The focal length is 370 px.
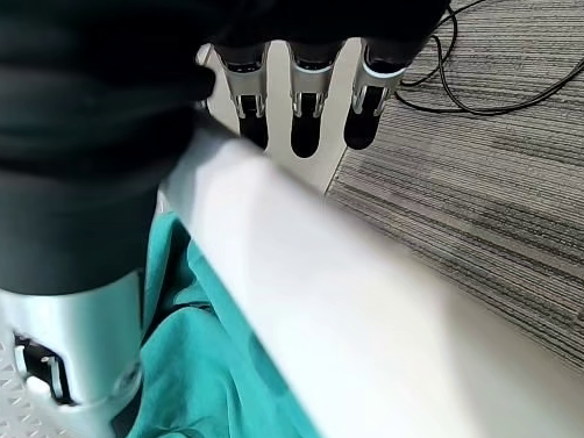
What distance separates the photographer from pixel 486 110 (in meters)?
0.624

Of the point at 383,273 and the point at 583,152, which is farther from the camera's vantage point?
the point at 583,152

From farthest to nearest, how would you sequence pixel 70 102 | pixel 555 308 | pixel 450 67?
pixel 450 67
pixel 555 308
pixel 70 102

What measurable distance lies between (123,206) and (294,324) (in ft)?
0.118

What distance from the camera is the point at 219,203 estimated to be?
75 millimetres

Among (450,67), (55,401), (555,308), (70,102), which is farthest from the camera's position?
(450,67)

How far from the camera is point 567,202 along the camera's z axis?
51.5 cm

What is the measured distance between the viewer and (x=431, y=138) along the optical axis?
677 millimetres

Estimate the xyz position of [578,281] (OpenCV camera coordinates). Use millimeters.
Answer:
(363, 81, 483)

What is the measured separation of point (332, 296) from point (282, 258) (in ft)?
0.040

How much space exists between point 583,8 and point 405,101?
27.7cm

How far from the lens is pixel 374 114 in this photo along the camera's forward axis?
162mm

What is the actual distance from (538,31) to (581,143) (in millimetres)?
204

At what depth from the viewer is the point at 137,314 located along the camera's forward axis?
0.268 feet

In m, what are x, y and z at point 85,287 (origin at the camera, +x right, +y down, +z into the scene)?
(-0.038, 0.013, 0.066)

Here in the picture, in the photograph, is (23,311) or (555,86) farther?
(555,86)

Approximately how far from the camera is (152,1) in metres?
0.048

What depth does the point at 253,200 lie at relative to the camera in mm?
73

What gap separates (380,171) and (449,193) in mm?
145

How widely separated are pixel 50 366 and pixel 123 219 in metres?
0.040

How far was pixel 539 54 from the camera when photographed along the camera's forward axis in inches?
23.35

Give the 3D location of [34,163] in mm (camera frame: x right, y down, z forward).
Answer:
(-35, -8, 49)
